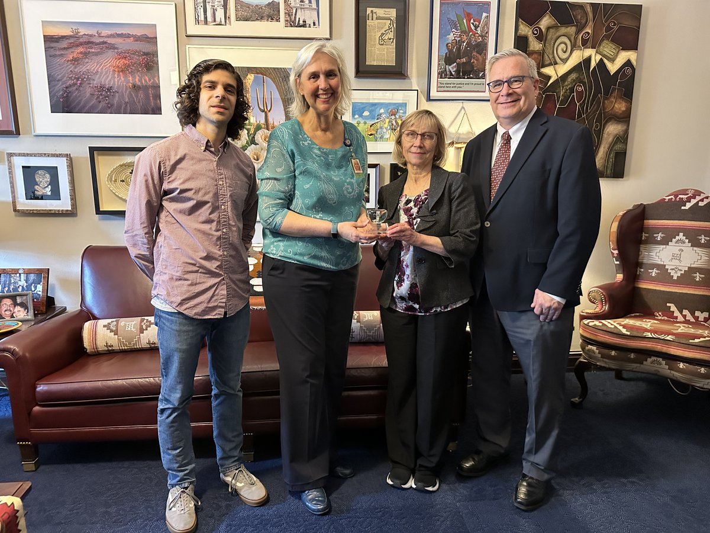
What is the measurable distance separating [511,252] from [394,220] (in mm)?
468

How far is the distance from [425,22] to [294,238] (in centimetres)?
192

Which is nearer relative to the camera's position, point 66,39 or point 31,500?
point 31,500

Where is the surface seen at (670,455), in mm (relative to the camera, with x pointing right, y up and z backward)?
(1529, -913, -2229)

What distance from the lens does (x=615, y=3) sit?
2.86 metres

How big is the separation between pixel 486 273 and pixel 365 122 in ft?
4.77

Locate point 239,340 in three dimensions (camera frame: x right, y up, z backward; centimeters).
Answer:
(-44, -28, -176)

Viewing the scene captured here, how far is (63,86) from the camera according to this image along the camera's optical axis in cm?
264

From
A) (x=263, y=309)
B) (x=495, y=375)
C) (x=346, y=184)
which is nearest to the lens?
(x=346, y=184)

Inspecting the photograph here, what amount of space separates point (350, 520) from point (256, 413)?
625 millimetres

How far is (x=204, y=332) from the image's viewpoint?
167cm

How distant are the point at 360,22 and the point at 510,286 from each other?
1.87 meters

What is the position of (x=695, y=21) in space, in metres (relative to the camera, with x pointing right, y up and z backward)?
(2.17, 1.56, -2.94)

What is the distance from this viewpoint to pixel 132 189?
157 centimetres

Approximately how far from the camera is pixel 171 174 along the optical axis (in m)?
1.55

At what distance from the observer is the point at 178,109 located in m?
1.60

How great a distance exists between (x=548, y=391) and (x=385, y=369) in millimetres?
699

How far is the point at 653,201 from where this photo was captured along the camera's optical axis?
3.11 meters

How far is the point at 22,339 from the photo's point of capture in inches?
80.5

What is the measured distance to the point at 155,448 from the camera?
226 centimetres

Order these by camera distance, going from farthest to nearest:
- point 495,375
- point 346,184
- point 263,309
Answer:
point 263,309, point 495,375, point 346,184

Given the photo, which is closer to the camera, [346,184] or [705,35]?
[346,184]
